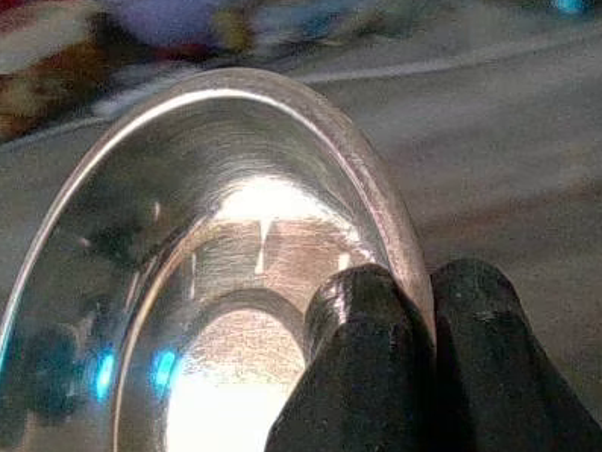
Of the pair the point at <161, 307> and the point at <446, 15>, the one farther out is the point at <446, 15>.
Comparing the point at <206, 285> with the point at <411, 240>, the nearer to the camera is the point at <411, 240>.
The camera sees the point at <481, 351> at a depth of 7.0 cm.
